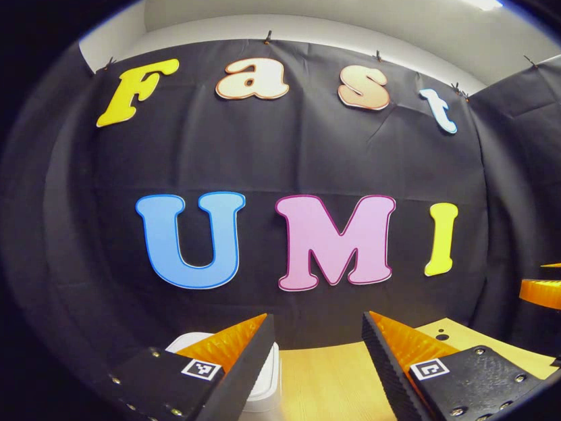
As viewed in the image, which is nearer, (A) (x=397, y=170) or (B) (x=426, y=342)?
(B) (x=426, y=342)

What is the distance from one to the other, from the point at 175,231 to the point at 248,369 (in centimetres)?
57.3

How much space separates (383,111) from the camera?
632mm

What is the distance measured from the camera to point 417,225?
0.618 meters

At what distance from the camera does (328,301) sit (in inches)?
24.79

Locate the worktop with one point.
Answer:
(331,388)

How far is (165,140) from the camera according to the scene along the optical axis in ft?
1.892

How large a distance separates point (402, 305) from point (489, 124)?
1.065m

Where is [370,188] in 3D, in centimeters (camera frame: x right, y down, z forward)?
(27.3, -8.0, 61.9)

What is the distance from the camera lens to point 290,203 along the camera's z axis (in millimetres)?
605

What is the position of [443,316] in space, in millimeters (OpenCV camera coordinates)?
(713, 552, 655)

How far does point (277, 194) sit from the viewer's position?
0.614 meters

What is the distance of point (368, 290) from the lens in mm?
632

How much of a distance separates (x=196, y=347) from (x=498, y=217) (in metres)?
1.117

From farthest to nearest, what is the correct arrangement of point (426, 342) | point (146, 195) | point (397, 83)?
point (397, 83) > point (146, 195) > point (426, 342)

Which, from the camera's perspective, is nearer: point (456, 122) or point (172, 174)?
point (172, 174)

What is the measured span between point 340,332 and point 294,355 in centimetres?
20.4

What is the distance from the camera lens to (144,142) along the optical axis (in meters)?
0.564
